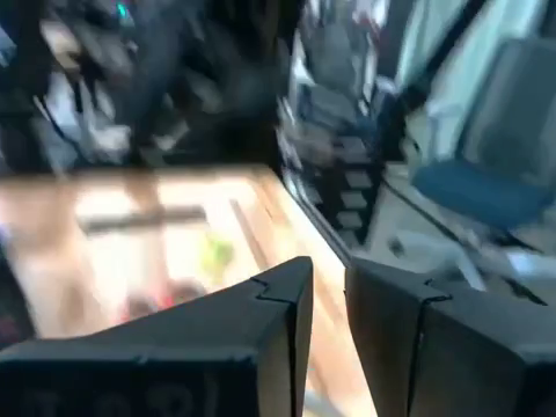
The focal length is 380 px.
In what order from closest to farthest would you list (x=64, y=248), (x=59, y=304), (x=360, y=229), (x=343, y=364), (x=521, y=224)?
(x=343, y=364) < (x=59, y=304) < (x=64, y=248) < (x=360, y=229) < (x=521, y=224)

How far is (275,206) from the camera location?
1.741 ft

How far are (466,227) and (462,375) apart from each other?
1782mm

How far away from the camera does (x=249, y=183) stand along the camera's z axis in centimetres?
59.0

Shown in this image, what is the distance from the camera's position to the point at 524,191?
161.5 cm

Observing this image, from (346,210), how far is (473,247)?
5.206 feet

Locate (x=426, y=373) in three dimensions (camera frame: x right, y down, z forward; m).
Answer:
(0.024, 0.027, 0.060)

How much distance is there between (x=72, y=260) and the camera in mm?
385

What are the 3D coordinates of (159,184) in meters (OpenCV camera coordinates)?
(-0.172, -0.035, 0.557)

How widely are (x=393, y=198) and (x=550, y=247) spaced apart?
1084mm

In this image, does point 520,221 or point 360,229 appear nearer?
point 360,229

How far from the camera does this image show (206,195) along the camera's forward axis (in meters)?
0.542

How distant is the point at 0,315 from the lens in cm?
30.7

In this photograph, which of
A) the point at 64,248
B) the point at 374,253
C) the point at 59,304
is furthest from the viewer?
the point at 374,253

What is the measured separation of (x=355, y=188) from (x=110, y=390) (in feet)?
2.277

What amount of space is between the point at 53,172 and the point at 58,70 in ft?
0.453

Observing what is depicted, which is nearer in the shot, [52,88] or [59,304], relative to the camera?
[59,304]

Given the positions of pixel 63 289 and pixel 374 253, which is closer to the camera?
pixel 63 289

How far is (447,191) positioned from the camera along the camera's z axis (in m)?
1.600

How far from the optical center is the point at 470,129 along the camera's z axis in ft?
6.154

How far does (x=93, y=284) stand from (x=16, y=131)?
29.4cm

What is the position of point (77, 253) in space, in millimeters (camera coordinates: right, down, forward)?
(-207, 46, 397)

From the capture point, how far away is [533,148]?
1700 mm
